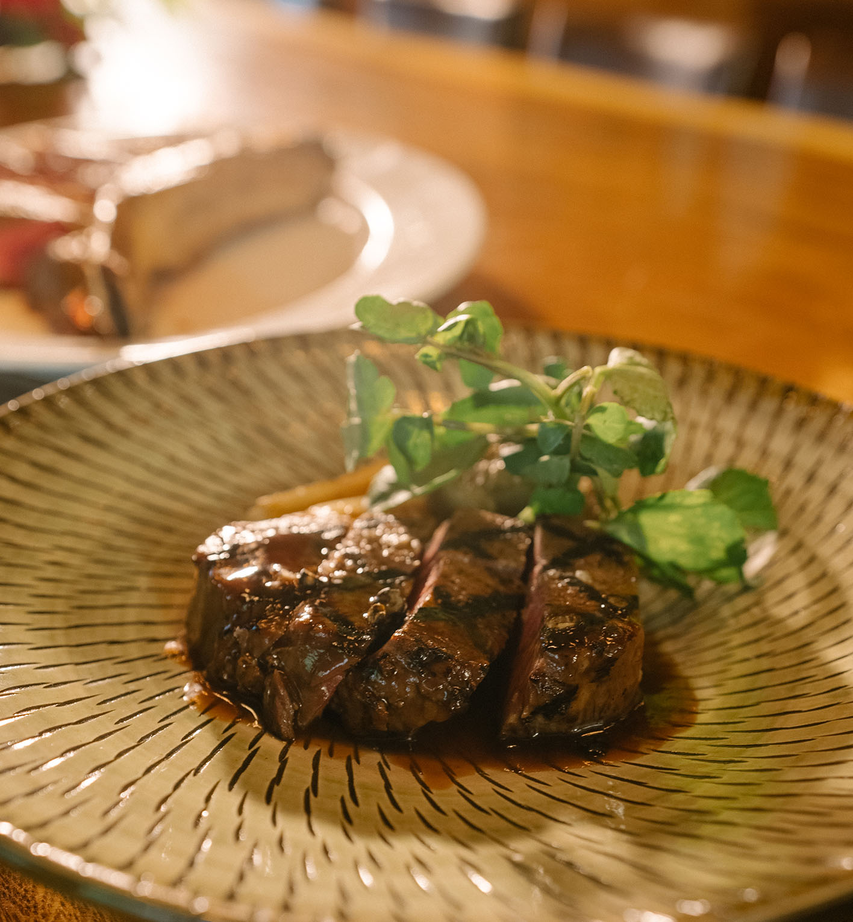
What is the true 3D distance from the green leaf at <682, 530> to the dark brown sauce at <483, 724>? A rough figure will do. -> About 58 mm.
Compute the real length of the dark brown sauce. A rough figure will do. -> About 96 mm.
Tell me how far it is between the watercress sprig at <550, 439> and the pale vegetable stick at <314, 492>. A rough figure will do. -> About 71 mm.
